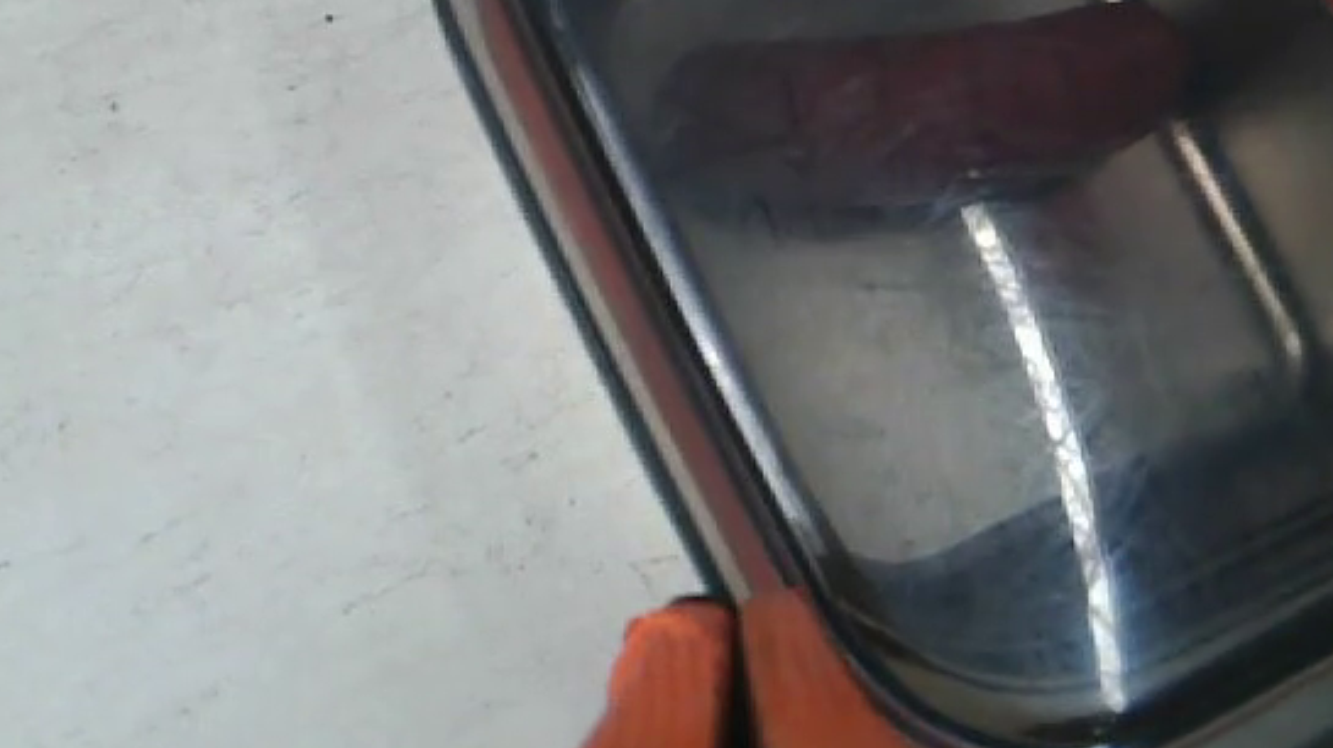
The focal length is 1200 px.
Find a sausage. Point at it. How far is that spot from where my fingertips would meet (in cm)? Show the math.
Where the fingertips would meet: pixel (738, 688), depth ≈ 12.0 cm
Sausage: pixel (879, 118), depth ≈ 19.9 cm
Forward = object depth - fingertip depth = 19.9 - 12.0 = 7.9 cm
Right of the fingertips ≈ 2.4 cm
Down from the fingertips ≈ -7.3 cm
Distance = √(forward² + right² + down²) = √(7.9² + 2.4² + (-7.3)²) = 11.0 cm
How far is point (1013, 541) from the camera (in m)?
0.210
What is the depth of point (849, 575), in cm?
20.4
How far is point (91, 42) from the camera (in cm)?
20.2
